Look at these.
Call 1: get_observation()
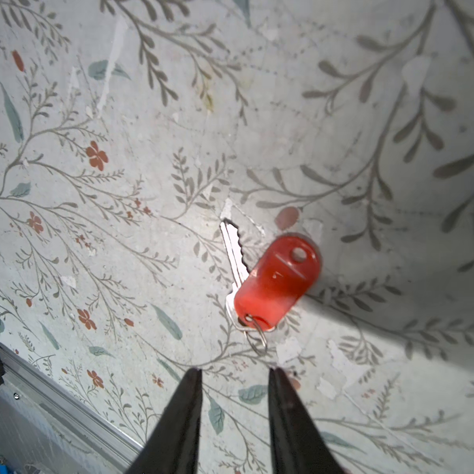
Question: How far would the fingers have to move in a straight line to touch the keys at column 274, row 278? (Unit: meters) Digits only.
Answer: 0.040

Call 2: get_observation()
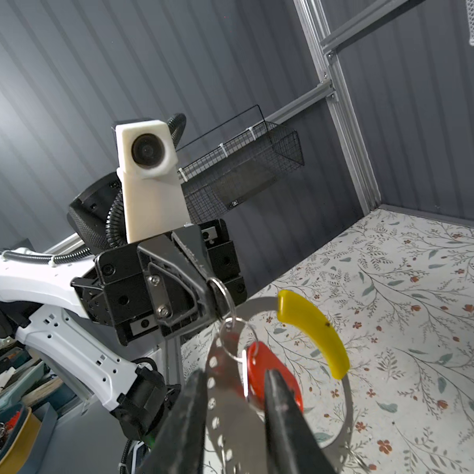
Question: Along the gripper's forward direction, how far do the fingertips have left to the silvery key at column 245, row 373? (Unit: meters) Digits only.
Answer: 0.008

